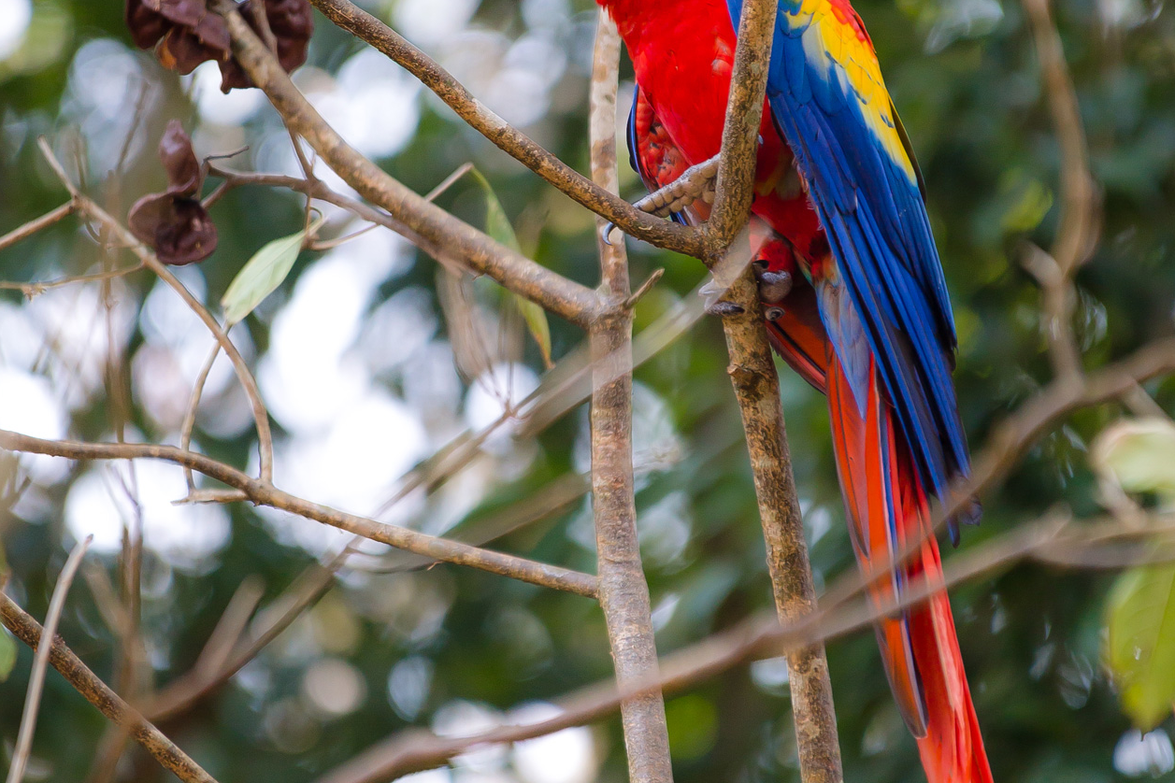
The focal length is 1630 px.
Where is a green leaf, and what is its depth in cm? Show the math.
Position in the image: (514, 243)
Edge pixels: (478, 171), (551, 364)
Span in pixels = sqrt((551 - 478)**2 + (364 - 171)**2) = 206 px
Physical span ~ 14.5 cm
Depth = focal length * physical span / span in pixels = 1630 * 14.5 / 206 = 114.7 cm
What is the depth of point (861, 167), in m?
1.352
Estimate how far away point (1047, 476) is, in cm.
154.8
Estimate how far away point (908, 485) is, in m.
1.280
